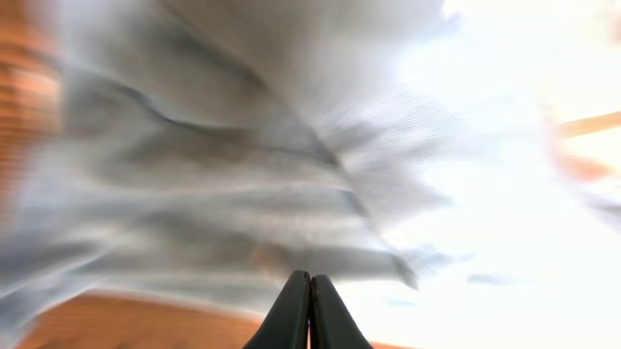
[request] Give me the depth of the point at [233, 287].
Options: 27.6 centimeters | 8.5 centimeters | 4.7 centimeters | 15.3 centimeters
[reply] 15.3 centimeters
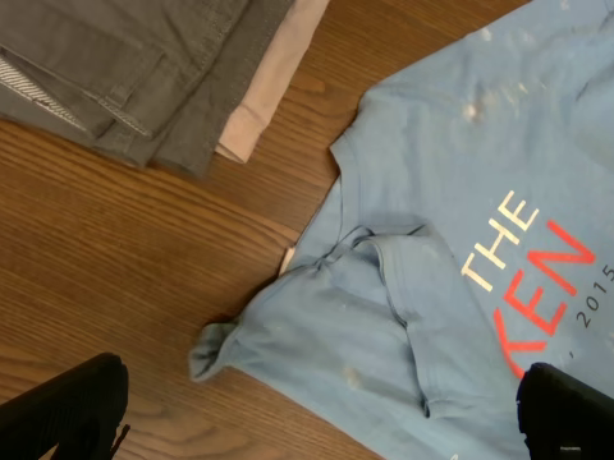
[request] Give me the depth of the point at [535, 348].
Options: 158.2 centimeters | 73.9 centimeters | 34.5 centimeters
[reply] 34.5 centimeters
